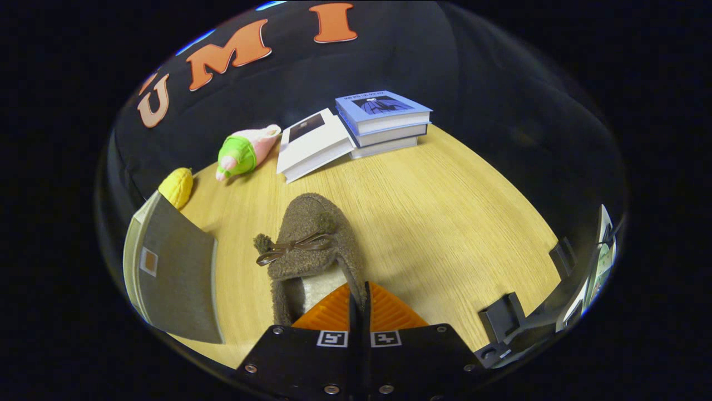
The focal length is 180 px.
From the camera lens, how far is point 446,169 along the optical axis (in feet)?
1.09

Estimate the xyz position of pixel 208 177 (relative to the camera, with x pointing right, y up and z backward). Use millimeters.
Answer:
(-560, 125, -482)

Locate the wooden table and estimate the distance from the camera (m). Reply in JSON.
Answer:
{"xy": [445, 223], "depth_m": 0.243}

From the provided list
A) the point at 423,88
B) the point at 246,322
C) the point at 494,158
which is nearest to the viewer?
the point at 246,322

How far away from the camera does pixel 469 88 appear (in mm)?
535

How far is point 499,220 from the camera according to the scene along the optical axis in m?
0.23

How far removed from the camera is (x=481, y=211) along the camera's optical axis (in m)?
0.24

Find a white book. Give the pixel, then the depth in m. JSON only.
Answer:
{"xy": [311, 143], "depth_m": 0.362}

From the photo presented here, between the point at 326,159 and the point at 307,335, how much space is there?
1.151 feet

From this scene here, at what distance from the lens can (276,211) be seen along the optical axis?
312 mm

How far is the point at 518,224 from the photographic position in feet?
0.69

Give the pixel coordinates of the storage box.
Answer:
(170,273)

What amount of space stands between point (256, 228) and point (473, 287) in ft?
1.16

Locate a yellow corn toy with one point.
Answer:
(176, 186)

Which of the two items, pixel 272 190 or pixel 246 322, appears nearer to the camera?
pixel 246 322

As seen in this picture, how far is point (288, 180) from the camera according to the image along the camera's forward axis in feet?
1.21

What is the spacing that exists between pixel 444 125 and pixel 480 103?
0.24 meters

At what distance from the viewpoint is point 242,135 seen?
13.41 inches

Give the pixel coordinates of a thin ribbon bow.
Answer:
(294, 247)

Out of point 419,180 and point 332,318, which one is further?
point 419,180

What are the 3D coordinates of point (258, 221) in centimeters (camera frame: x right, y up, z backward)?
(-19.3, -2.9, -30.2)

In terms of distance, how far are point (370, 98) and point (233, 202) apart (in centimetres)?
46.4
